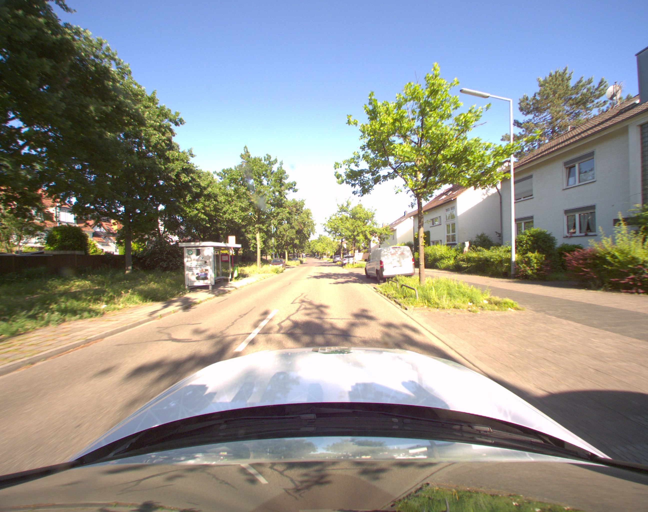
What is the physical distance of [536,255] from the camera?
10.5 meters

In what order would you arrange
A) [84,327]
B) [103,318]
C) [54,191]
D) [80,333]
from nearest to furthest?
[80,333] < [84,327] < [103,318] < [54,191]

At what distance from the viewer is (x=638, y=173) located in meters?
10.5

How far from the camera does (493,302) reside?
6.45m

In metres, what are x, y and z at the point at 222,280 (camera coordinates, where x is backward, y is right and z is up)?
(-15.33, -6.70, -1.60)

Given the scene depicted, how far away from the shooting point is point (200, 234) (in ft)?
96.7

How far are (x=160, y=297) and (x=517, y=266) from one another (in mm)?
15423

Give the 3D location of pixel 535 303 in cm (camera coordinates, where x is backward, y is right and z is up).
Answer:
(-634, 540, -126)

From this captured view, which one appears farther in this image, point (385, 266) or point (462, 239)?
point (462, 239)

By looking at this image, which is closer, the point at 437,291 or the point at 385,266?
the point at 437,291

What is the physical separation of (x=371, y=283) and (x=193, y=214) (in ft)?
50.2

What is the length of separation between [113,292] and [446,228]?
28855 mm

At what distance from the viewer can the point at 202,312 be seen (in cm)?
738

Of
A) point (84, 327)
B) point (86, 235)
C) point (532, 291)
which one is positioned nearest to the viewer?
point (84, 327)

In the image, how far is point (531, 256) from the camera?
34.6 feet

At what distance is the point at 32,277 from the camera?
49.3 ft

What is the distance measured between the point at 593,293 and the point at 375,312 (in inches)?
257

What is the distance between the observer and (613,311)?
5181 mm

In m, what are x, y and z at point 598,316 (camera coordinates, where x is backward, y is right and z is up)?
(-4.90, 5.46, -1.23)

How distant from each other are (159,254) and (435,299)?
27.0m

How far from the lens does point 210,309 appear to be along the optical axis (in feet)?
25.7

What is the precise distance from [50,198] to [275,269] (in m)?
16.6

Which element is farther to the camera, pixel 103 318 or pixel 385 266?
pixel 385 266
